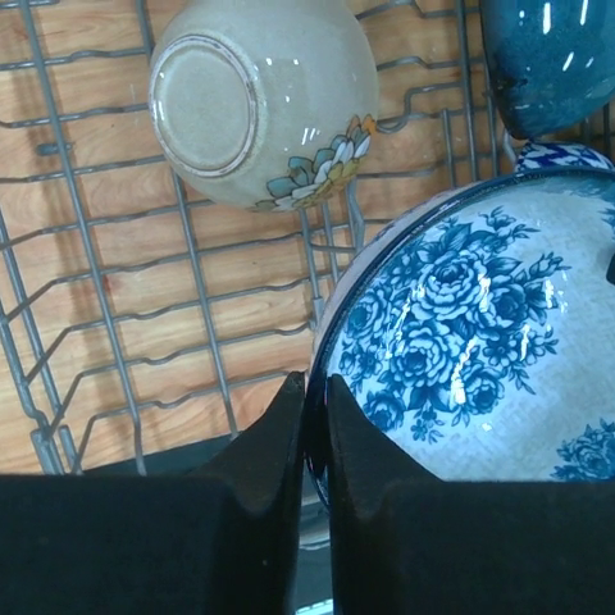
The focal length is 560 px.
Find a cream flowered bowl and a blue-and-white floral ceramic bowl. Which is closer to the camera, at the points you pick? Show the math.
Cream flowered bowl: pixel (264, 83), depth ≈ 22.4 cm
Blue-and-white floral ceramic bowl: pixel (516, 370), depth ≈ 19.0 cm
Comparison: 19.0 < 22.4
Closer: blue-and-white floral ceramic bowl
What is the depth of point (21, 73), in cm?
29.7
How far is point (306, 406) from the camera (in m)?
0.114
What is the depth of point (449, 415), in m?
0.190
